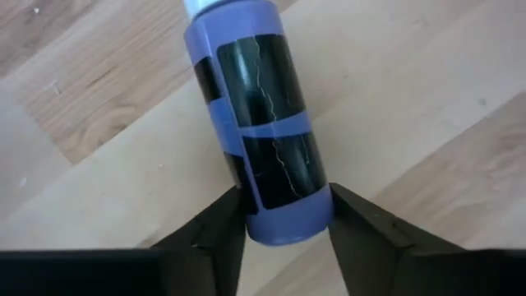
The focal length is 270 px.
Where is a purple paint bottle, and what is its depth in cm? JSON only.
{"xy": [234, 37], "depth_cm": 7.9}
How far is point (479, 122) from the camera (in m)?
0.12
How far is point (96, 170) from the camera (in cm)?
11.5
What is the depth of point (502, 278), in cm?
3.6
